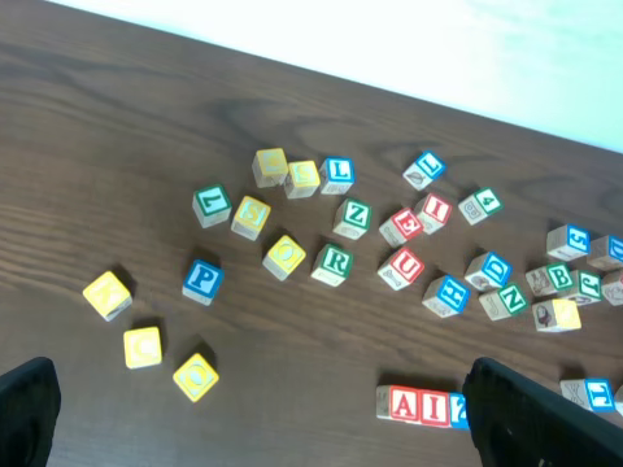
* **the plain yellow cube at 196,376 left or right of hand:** left
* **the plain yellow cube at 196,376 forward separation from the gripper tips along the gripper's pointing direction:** 20.0 centimetres
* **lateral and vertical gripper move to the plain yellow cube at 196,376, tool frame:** left: 5.3 centimetres and down: 19.8 centimetres
